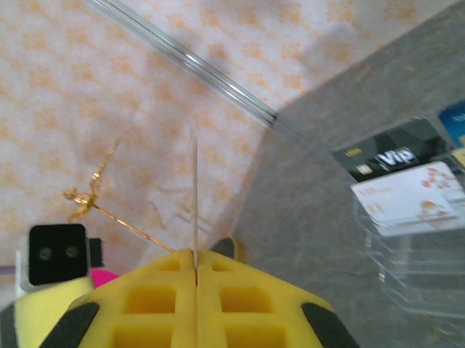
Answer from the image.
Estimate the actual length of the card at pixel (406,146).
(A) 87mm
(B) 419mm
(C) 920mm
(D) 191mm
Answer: A
